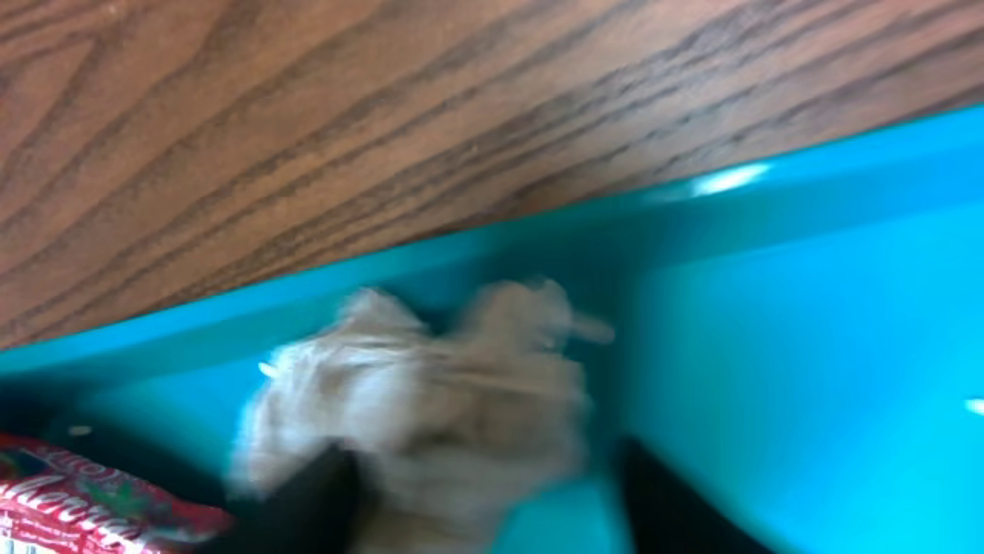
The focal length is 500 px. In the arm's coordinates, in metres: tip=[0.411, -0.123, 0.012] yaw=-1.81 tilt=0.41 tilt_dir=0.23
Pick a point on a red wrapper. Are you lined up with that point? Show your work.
Red wrapper: at (80, 508)
Where the gripper would land: (488, 455)
Error right in the image ≈ -0.077 m
Error up in the image ≈ -0.012 m
Image right, in the arm's axes = (cos(yaw), sin(yaw)) = (cos(-1.81), sin(-1.81)) = (-0.237, -0.972)
Image up, in the arm's axes = (-sin(yaw), cos(yaw)) = (0.972, -0.237)
Move = error right × image right + error up × image up = -0.077 × (-0.237, -0.972) + (-0.012) × (0.972, -0.237) = (0.007, 0.078) m
Goal = tip + move = (0.411, -0.123) + (0.007, 0.078) = (0.418, -0.045) m
Length of the move = √(0.007² + 0.078²) = 0.078 m
Lined up (within 0.02 m)? 0.078 ≥ 0.02, so no
